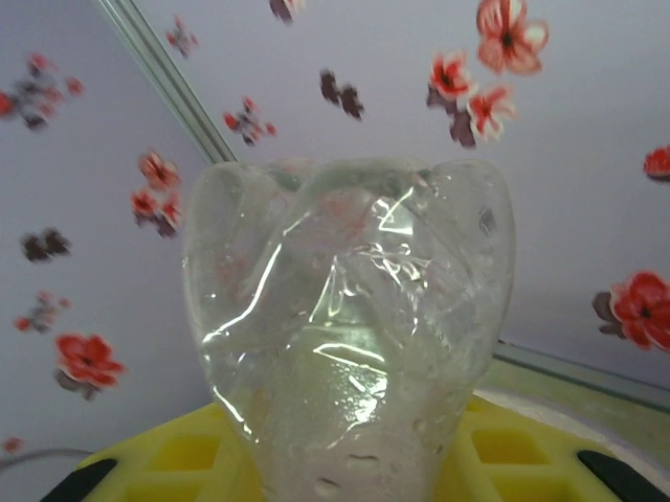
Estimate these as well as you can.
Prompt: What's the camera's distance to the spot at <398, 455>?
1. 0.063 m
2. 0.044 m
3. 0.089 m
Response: 1.

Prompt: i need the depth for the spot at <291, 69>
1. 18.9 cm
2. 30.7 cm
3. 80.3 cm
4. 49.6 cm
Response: 4.

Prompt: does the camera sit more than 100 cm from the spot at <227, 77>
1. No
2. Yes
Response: 1.

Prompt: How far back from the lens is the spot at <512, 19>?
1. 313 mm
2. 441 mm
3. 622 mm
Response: 1.

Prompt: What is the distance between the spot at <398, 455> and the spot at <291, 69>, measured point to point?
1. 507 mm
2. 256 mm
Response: 1.

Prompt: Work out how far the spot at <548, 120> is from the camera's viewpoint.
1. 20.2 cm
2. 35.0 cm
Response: 2.

